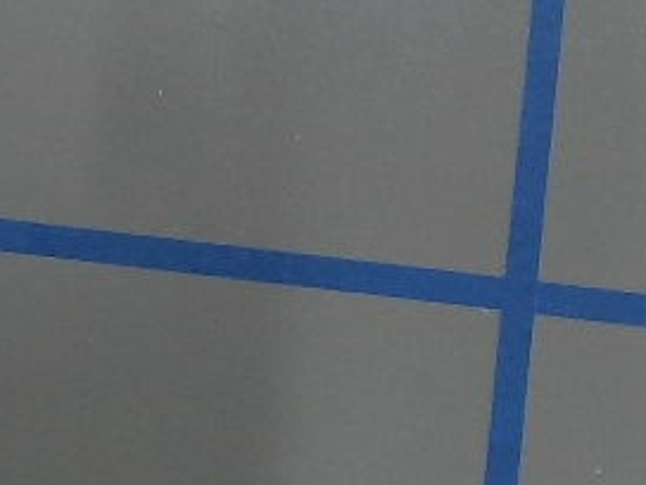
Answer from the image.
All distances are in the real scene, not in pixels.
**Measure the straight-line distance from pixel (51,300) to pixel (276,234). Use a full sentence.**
The distance from pixel (51,300) to pixel (276,234) is 71 millimeters.

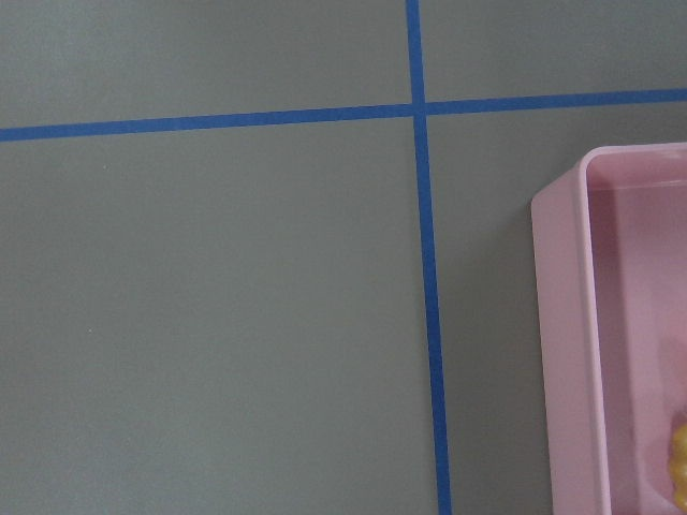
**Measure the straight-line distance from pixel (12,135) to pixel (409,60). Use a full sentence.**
The distance from pixel (12,135) to pixel (409,60) is 314 millimeters.

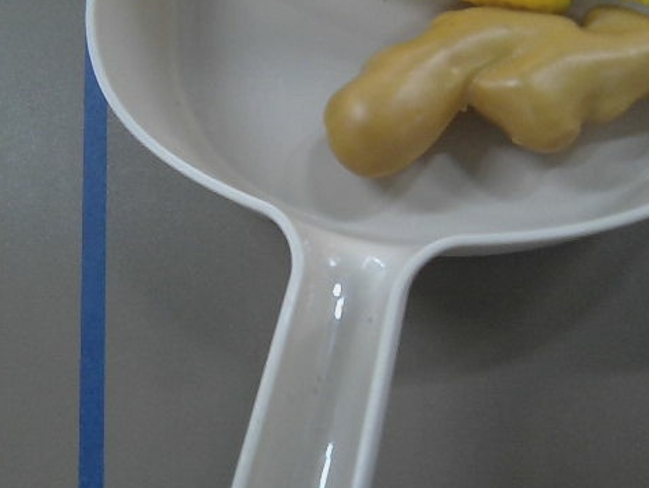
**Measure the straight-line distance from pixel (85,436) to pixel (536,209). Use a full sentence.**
The distance from pixel (85,436) to pixel (536,209) is 181 millimeters.

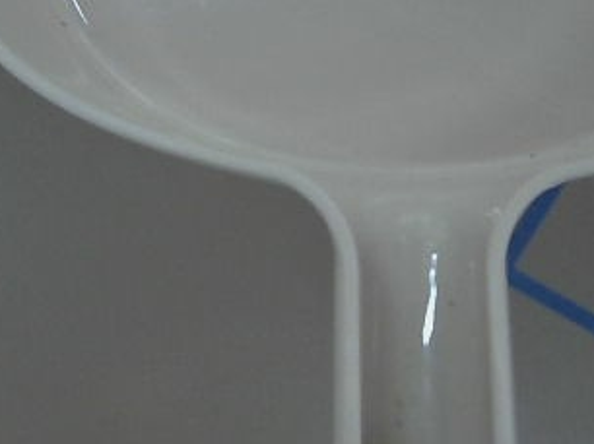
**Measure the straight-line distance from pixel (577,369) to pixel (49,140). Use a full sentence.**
The distance from pixel (577,369) to pixel (49,140) is 326 millimeters.

